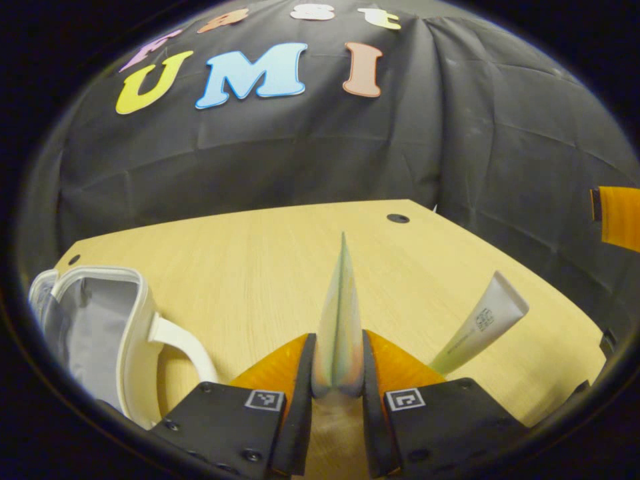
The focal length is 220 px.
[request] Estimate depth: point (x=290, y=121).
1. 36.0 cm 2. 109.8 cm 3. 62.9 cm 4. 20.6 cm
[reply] 3
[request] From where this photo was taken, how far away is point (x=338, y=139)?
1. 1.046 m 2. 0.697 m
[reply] 2
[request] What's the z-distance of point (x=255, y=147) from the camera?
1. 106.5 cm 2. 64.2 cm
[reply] 2
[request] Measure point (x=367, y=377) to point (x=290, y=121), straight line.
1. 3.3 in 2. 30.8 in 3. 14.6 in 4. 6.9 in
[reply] 2
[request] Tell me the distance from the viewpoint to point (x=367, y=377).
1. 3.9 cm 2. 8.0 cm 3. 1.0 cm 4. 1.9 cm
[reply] 2
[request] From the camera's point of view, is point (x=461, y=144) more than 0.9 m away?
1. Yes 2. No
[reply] 2
